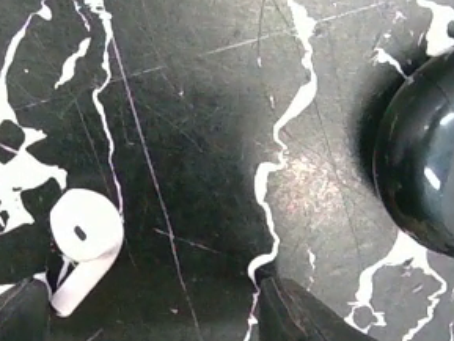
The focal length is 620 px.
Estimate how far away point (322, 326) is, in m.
0.107
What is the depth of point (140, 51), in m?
0.131
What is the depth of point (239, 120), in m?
0.139
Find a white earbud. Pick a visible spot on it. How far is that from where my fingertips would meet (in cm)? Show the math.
Where the fingertips would meet: pixel (152, 289), depth ≈ 14.9 cm
White earbud: pixel (85, 222), depth ≈ 14.5 cm
Forward = object depth - fingertip depth = 14.5 - 14.9 = -0.4 cm
Right of the fingertips ≈ -1.5 cm
Down from the fingertips ≈ -1.6 cm
Distance = sqrt(forward^2 + right^2 + down^2) = sqrt((-0.4)^2 + (-1.5)^2 + (-1.6)^2) = 2.2 cm
